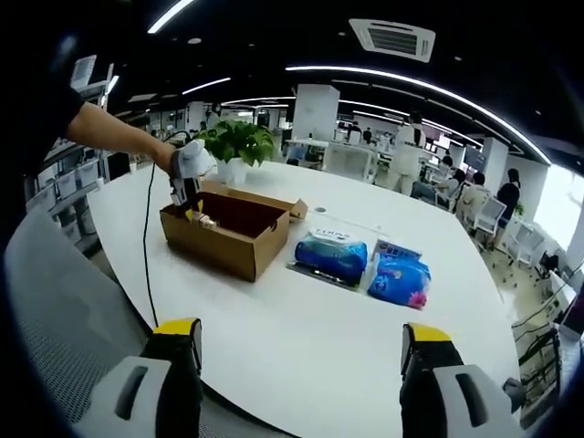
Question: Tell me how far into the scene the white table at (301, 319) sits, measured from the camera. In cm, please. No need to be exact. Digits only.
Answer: 29

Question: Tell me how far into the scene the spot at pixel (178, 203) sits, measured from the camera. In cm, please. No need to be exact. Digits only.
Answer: 35

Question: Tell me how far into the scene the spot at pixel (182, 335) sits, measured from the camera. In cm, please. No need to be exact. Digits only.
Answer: 7

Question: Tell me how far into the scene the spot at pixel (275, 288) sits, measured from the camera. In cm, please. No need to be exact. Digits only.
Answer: 35

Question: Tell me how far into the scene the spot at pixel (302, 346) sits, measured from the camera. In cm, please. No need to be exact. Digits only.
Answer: 25

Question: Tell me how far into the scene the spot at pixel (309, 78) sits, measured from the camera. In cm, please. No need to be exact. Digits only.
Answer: 409

